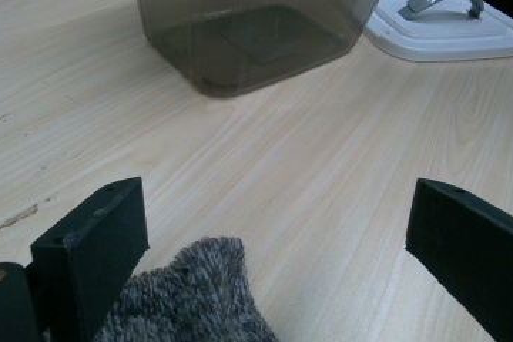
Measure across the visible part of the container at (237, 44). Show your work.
Physical size ≈ 19.0 cm
Edge pixels: (156, 48), (349, 48)
Apparent size = 349 - 156 = 193 px
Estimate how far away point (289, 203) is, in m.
0.196
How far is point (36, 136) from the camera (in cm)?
20.4
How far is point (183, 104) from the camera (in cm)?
24.3
